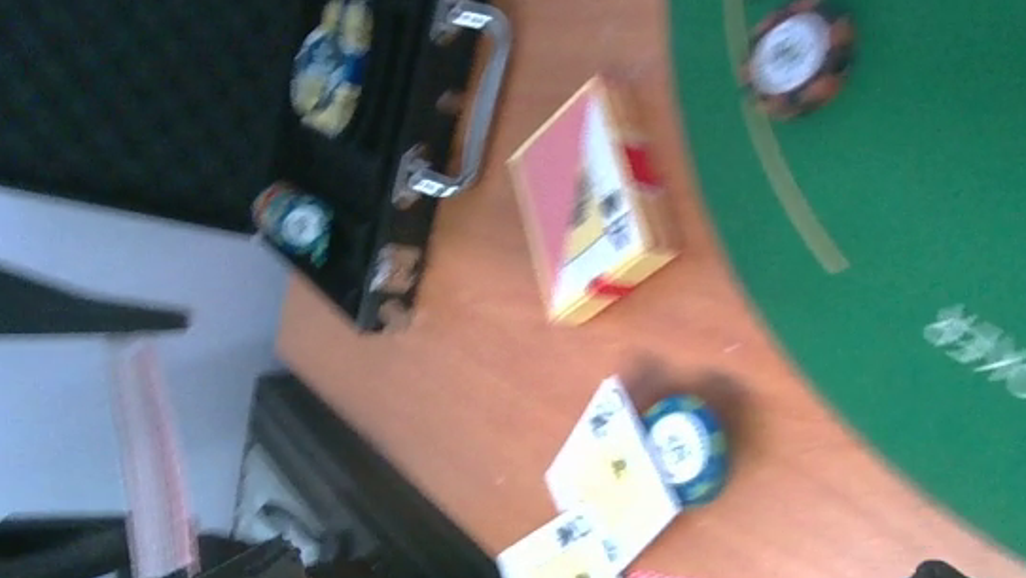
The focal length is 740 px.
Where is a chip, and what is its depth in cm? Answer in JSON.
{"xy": [799, 59], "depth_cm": 25.9}
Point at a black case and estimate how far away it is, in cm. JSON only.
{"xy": [159, 2], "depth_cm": 51.5}
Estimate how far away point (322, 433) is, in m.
0.58
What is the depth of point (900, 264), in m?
0.24
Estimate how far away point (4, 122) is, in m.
0.50
